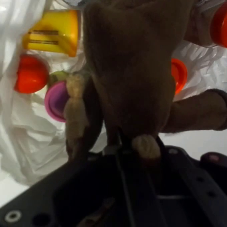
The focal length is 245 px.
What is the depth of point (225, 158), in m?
0.12
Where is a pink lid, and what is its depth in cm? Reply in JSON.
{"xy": [55, 101], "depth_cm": 26.7}
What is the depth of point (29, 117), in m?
0.30
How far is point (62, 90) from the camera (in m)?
0.26
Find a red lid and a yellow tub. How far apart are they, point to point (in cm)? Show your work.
Red lid: pixel (31, 75), depth ≈ 25.5 cm
Yellow tub: pixel (52, 31), depth ≈ 24.4 cm
Difference in the image plane ≈ 4.8 cm
Depth difference = 25.5 − 24.4 = 1.1 cm
Distance = √(difference in the image plane² + depth difference²) = √(4.8² + 1.1²) = 4.9 cm
